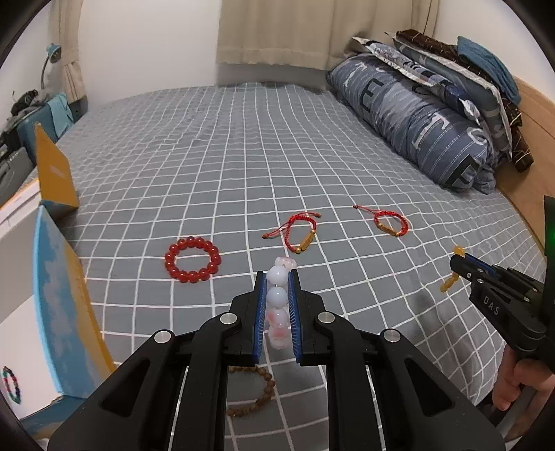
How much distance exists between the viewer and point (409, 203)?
1.288ft

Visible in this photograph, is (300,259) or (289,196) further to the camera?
(289,196)

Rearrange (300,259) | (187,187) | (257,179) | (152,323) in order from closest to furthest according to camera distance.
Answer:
(152,323)
(300,259)
(187,187)
(257,179)

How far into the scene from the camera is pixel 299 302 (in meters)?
0.087

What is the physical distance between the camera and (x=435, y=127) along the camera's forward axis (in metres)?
0.434

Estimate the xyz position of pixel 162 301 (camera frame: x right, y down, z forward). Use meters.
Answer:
(-0.133, 0.086, 0.215)

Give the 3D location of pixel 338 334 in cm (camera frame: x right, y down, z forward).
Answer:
(2.2, 3.7, 6.6)

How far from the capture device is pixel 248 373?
17.4cm

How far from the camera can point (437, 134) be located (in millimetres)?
433

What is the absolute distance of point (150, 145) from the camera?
52.4 centimetres

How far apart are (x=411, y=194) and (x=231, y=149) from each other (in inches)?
17.85

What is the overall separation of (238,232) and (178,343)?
24.3cm

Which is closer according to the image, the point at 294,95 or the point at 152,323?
the point at 152,323

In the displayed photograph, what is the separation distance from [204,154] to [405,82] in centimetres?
75.3

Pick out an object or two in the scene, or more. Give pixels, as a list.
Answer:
- red bead bracelet (193, 258)
- wooden headboard (531, 115)

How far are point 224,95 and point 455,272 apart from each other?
101.5cm

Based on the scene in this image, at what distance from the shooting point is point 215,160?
1.528 ft

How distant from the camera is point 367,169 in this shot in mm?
496
